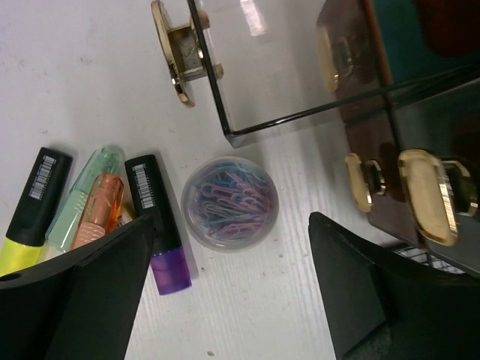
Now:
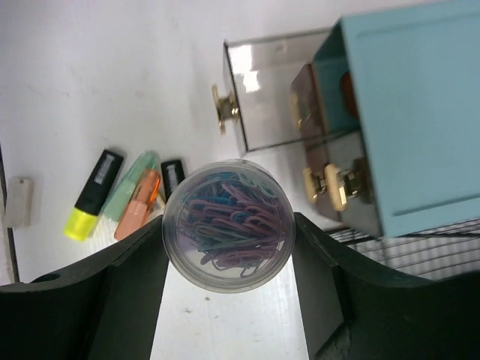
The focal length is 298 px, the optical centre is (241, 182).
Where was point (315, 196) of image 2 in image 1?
[369, 201]
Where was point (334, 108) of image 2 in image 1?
[405, 39]
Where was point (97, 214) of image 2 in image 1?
[39, 244]
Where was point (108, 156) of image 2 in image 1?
[46, 158]
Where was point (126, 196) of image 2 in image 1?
[76, 215]
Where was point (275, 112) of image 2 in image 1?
[294, 68]
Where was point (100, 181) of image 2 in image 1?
[38, 196]
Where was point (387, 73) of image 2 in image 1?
out of view
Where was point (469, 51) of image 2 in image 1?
out of view
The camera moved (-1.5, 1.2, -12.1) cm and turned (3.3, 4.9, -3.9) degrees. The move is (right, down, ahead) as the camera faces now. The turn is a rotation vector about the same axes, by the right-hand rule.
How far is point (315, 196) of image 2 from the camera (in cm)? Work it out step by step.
In image 1: (369, 201)
Lens distortion: small
Without the rotation = (369, 201) rotated by (-3.3, -4.9, 3.9) degrees = (338, 225)
Shift in y = 225 - 196 = 29 px
Pixels from centre = 225 - 182 = 43 px
Depth = (focal length * move down - pixels from centre * move ahead) / shift = (298 * 1.2 - 43 * (-12.1)) / 29 = (357.6 - (-520.3)) / 29 = 877.9 / 29 = 30.3 cm
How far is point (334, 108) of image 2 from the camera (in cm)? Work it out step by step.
In image 1: (405, 39)
Lens distortion: small
Without the rotation = (405, 39) rotated by (-3.3, -4.9, 3.9) degrees = (378, 75)
Shift in x = 378 - 334 = 44 px
Pixels from centre = 378 - 241 = 137 px
Depth = (focal length * move right - pixels from centre * move ahead) / shift = (298 * (-1.5) - 137 * (-12.1)) / 44 = (-447 - (-1657.7)) / 44 = 1210.7 / 44 = 27.5 cm
